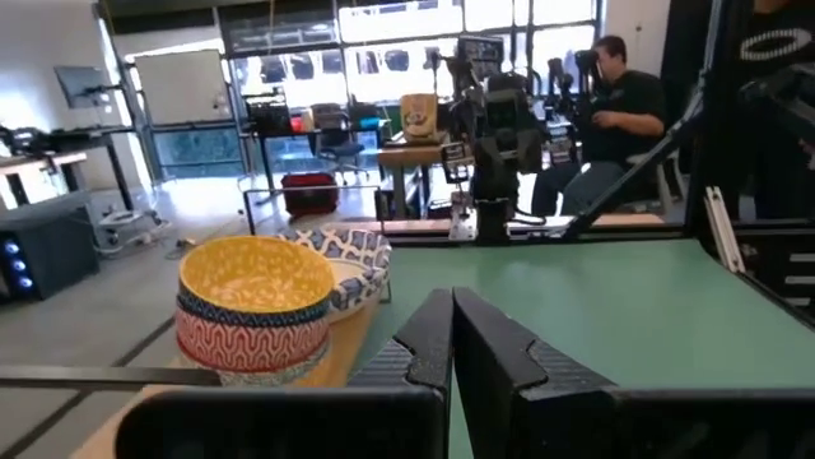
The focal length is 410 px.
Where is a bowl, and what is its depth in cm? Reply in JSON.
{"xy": [256, 281], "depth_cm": 39.7}
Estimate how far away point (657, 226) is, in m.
0.801
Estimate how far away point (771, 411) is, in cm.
3.5
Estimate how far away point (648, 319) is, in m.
0.543
